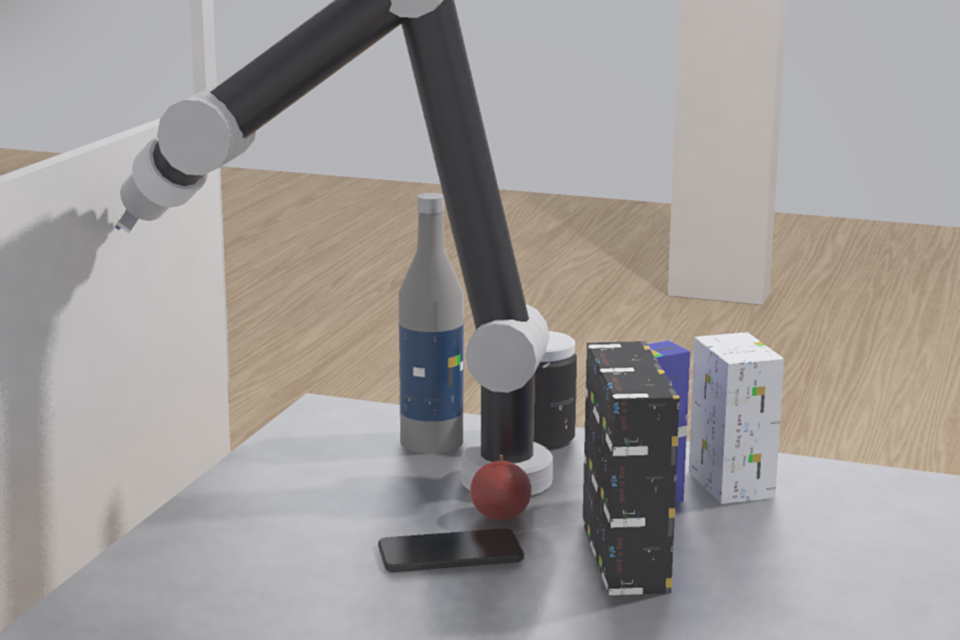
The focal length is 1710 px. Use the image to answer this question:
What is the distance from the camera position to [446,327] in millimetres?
1965

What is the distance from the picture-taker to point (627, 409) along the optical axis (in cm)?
160.2

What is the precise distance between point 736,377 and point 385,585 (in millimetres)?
443

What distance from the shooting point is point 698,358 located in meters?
1.90

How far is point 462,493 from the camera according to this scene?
1.90 meters

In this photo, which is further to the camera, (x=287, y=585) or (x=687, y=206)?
(x=687, y=206)

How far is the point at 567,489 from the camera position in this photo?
1907mm

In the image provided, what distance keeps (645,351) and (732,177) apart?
11.487ft

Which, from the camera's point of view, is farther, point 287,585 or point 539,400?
point 539,400

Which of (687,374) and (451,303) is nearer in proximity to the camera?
(687,374)

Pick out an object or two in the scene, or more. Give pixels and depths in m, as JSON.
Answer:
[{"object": "bottle", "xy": [431, 341], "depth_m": 1.965}]

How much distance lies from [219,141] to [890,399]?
3060mm

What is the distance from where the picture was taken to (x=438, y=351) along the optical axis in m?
1.97

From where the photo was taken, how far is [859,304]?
17.238 ft

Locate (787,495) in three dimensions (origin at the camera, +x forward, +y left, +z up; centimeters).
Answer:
(189.4, -34.1, -19.4)

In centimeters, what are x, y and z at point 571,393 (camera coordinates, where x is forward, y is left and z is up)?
(201.2, -10.8, -8.6)

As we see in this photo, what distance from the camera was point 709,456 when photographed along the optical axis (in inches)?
74.43

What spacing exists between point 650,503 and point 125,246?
0.71 metres
